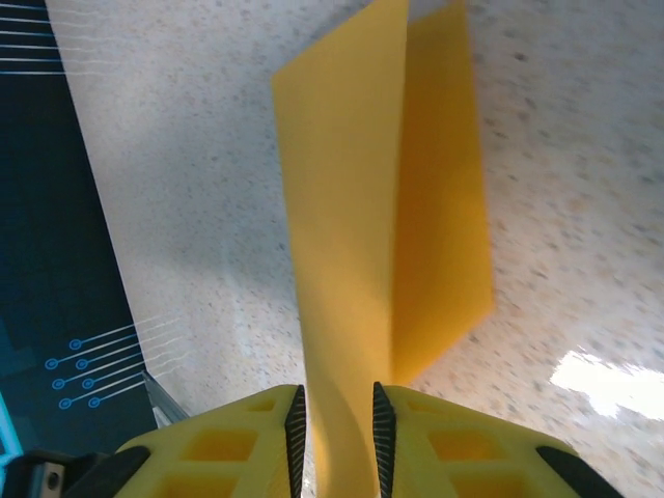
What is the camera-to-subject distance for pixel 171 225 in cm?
39.6

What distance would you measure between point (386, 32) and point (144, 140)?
12.82 inches

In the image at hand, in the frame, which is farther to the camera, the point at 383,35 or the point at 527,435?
the point at 383,35

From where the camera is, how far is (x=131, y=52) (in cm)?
36.1

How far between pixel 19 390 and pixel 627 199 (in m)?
0.81

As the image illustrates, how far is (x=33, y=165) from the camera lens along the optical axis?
61.0 cm

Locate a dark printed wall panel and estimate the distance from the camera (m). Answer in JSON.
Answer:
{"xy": [42, 259], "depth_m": 0.630}

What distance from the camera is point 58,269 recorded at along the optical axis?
0.64m

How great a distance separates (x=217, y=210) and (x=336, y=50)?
0.567 feet

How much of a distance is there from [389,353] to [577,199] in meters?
0.09

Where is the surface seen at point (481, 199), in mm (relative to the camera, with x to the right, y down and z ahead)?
(50, -18, 136)

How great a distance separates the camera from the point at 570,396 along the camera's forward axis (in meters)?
0.13

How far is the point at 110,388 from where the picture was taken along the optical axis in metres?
0.70

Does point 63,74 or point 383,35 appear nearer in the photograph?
point 383,35

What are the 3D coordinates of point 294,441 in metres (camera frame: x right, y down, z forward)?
(-0.008, 0.036, 0.078)

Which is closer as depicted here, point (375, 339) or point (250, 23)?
point (375, 339)

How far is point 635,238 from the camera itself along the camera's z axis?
4.16 inches

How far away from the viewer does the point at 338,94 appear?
0.17 m
